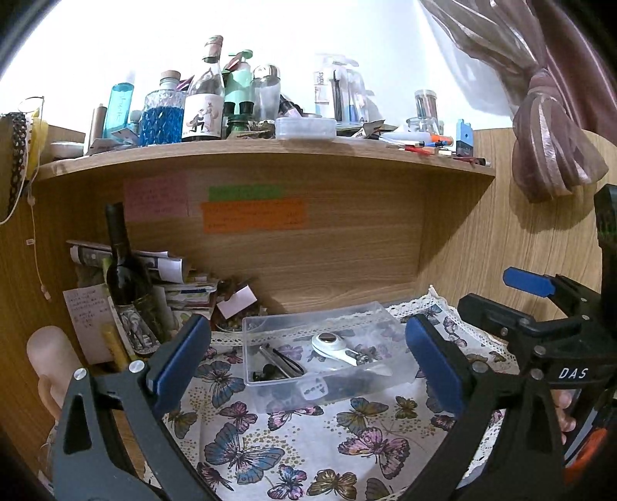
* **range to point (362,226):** 53 cm
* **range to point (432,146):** 29 cm
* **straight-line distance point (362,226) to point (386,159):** 27 cm
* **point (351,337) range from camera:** 45 cm
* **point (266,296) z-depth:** 51 cm
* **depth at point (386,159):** 27 cm
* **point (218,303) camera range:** 41 cm
